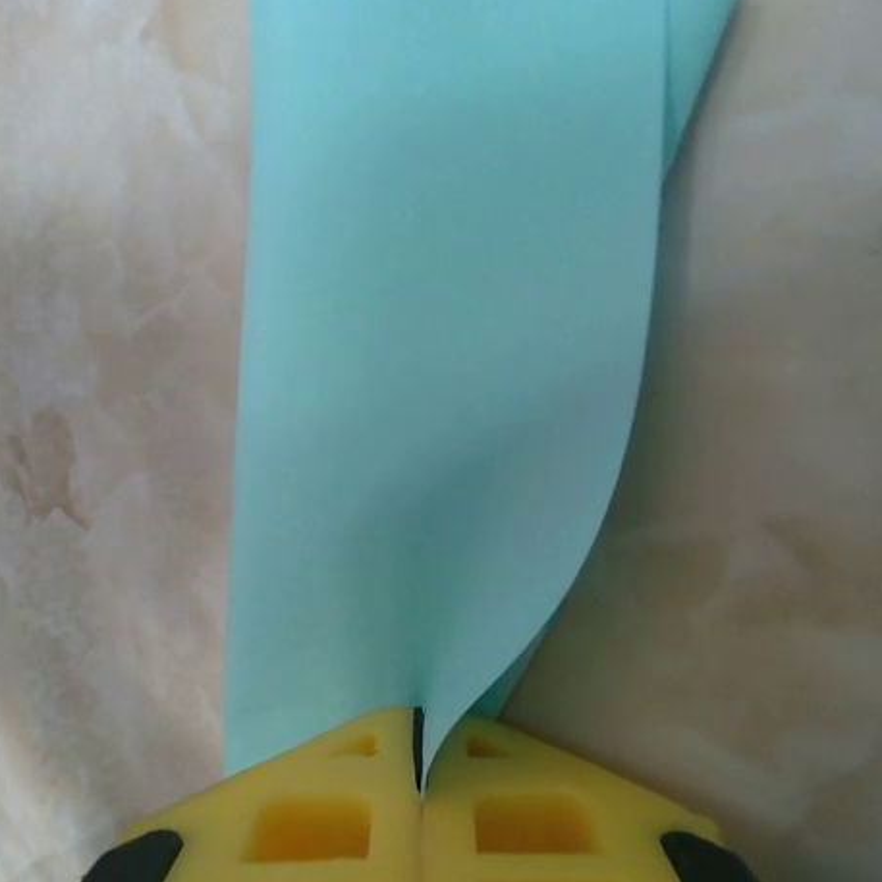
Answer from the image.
1. What horizontal-and-vertical displacement aligns the gripper with the paper at (441, 338)? Give it in cm.
0.2 centimeters to the right and 4.9 centimeters up
2. How far ahead of your fingertips is the paper at (441, 338), counting only the way the gripper faces? Give it in cm.
1.0 centimeters
